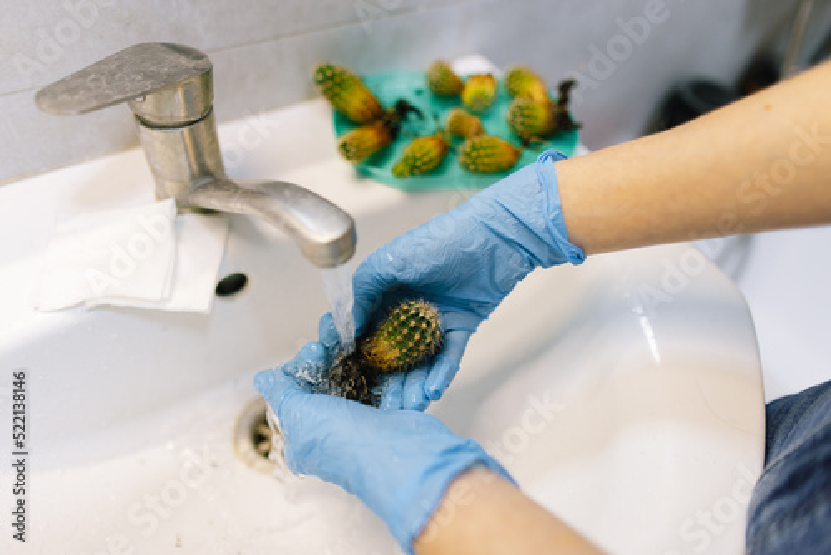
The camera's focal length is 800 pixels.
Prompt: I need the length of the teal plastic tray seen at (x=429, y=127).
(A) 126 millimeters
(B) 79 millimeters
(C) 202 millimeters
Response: C

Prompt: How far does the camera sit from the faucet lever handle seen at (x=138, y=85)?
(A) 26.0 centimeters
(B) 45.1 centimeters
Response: B

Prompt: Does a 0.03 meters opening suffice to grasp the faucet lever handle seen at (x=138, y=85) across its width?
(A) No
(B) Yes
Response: A

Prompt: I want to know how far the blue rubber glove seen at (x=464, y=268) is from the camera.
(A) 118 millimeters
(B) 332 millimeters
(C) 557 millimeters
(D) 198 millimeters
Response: C

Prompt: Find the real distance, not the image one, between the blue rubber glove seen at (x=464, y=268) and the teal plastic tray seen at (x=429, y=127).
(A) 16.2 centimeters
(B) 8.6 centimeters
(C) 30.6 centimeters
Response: A

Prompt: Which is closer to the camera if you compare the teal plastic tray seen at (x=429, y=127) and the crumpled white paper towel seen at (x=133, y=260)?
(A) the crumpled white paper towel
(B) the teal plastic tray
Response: A

